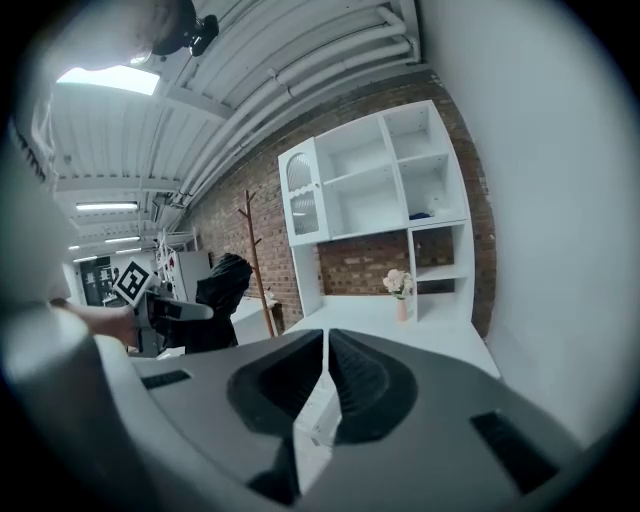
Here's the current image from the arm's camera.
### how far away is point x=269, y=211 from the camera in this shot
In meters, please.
The depth is 1.475 m.

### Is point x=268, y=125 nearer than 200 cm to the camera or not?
Yep.

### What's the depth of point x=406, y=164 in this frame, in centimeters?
63.2 cm or so.

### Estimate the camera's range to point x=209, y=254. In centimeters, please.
About 233.8 cm from the camera.

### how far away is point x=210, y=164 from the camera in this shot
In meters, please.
It's about 1.549 m away.

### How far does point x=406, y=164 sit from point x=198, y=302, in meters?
I'd say 0.922 m.

